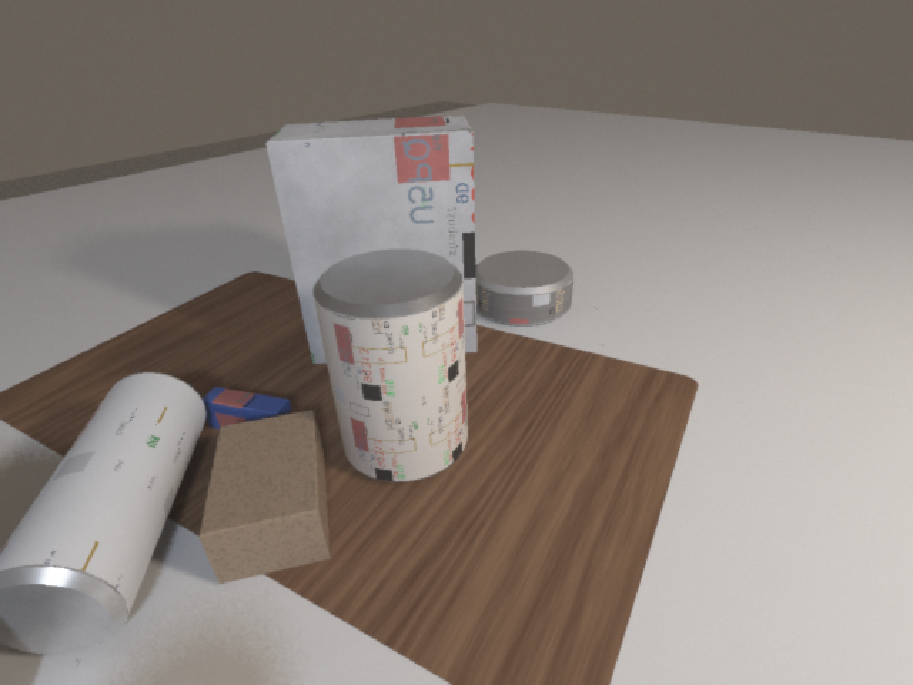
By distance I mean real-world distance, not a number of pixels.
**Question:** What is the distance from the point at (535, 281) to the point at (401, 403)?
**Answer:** ~203 millimeters.

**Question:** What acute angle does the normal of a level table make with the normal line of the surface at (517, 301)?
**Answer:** ~89°.

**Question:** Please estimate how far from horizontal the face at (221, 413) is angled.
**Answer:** ~90°.

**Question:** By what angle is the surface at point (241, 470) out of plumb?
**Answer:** ~90°.

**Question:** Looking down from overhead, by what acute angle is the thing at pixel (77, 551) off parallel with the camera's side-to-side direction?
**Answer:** ~82°.

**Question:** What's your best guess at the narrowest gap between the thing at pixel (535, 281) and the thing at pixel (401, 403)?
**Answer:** ~113 millimeters.

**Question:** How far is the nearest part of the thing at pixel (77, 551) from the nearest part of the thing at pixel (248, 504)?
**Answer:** ~18 millimeters.

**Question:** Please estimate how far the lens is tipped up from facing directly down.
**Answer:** ~58°.

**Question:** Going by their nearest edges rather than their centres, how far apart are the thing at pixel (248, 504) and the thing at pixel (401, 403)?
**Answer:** ~12 millimeters.

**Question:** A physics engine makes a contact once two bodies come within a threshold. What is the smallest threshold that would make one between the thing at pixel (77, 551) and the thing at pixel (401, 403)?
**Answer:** ~79 millimeters.

